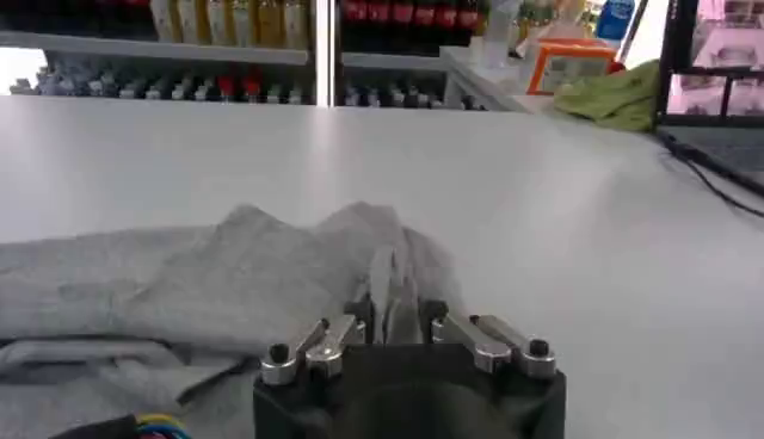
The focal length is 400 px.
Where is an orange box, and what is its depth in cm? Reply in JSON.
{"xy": [564, 60], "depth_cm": 71.5}
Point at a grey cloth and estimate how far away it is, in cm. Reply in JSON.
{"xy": [141, 311], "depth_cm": 20.8}
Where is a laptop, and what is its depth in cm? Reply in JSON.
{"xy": [709, 109], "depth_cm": 60.6}
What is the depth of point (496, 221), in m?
0.353
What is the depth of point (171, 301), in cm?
21.9
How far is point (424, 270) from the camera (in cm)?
28.3
